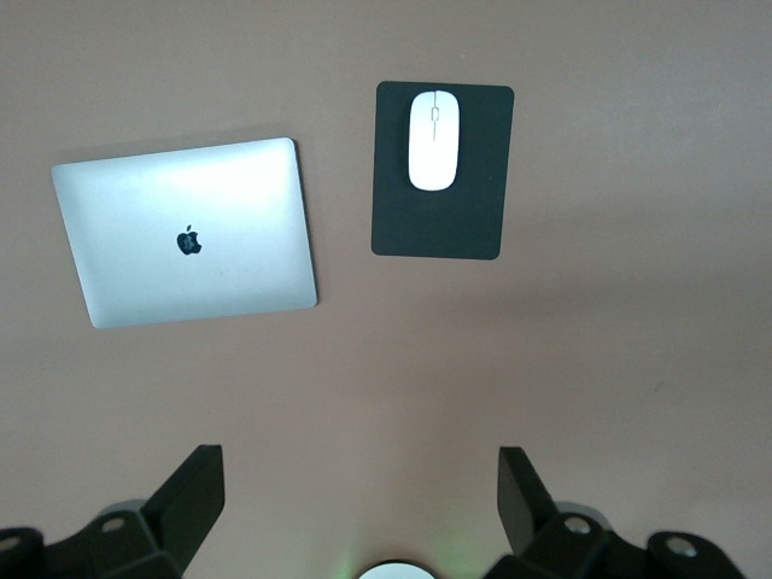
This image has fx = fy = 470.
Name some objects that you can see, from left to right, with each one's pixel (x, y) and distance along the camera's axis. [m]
1. silver laptop: [220, 230], 0.587 m
2. white computer mouse: [434, 115], 0.541 m
3. black mouse pad: [465, 220], 0.591 m

